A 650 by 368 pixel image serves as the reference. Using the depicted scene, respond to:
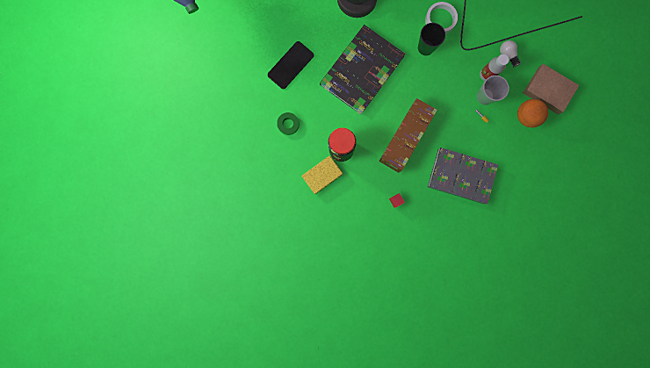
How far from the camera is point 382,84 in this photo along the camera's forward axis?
48.75 inches

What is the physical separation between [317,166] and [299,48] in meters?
0.364

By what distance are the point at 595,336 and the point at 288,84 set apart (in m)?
1.153

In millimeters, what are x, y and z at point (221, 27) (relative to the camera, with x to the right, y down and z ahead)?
(-313, -475, 1286)

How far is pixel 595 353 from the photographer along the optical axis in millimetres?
1190

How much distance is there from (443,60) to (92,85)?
1.056 meters

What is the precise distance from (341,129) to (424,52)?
37.7cm

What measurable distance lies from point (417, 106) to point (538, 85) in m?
0.375

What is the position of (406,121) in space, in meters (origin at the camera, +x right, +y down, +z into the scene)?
(0.229, -0.176, 1.179)

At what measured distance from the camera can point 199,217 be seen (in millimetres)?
1249

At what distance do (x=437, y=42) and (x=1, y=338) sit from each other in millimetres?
1509

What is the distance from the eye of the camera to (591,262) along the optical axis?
1207 mm

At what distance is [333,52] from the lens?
127.1cm

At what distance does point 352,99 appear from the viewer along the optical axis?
48.73 inches

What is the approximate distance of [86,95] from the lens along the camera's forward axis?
4.210 feet

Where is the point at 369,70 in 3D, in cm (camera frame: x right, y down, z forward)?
(13.2, -33.6, 124.2)

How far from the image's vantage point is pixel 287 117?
4.076ft

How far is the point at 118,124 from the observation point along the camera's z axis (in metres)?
1.275
